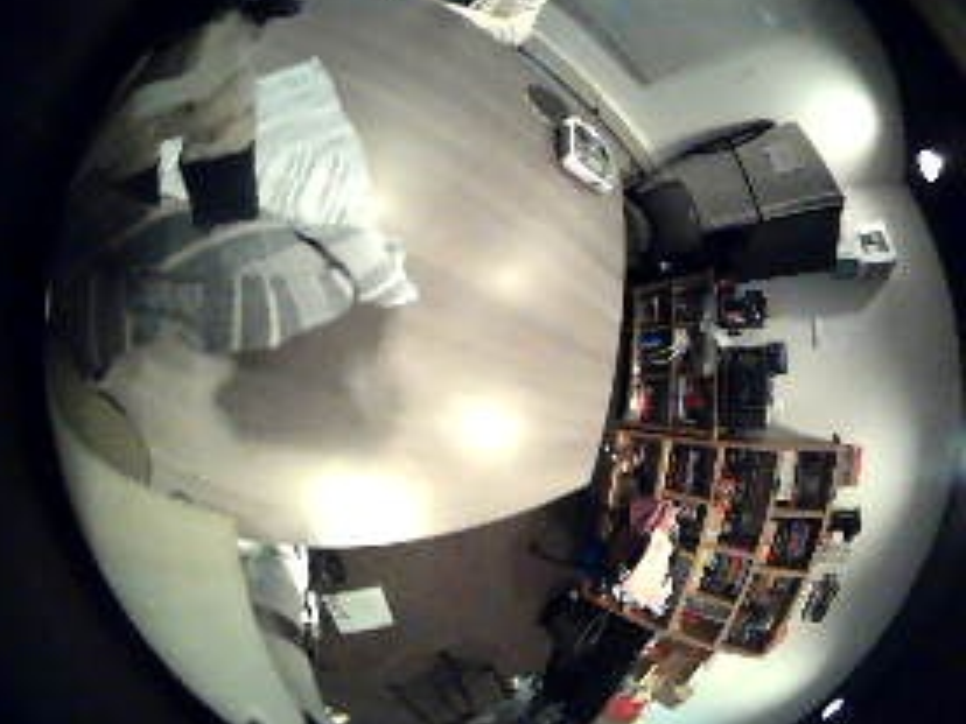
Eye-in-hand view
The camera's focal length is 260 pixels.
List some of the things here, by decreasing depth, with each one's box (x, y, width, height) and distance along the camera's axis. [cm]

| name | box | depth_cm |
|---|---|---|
| wooden bookshelf | [626, 273, 92, 164] | 169.2 |
| white electronic device | [556, 115, 60, 77] | 52.6 |

